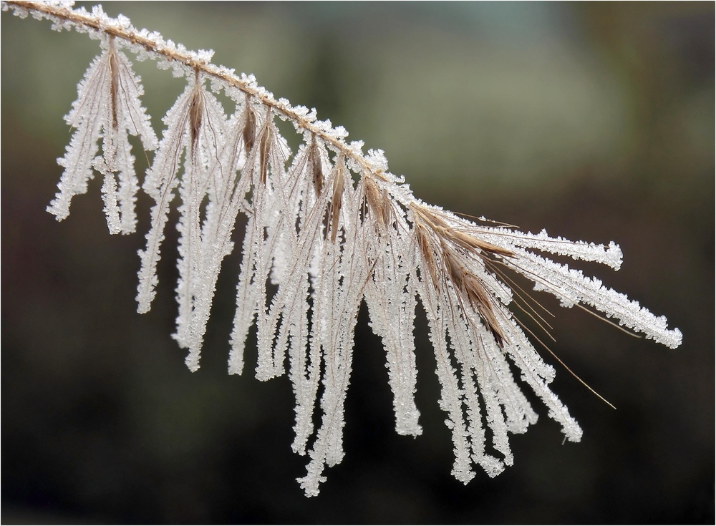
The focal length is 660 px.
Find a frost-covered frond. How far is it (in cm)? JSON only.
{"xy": [113, 127], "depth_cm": 10.0}
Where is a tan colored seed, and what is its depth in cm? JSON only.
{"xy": [249, 129], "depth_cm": 9.9}
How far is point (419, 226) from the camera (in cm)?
9.4
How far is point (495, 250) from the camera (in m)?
0.091
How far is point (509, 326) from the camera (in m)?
0.094
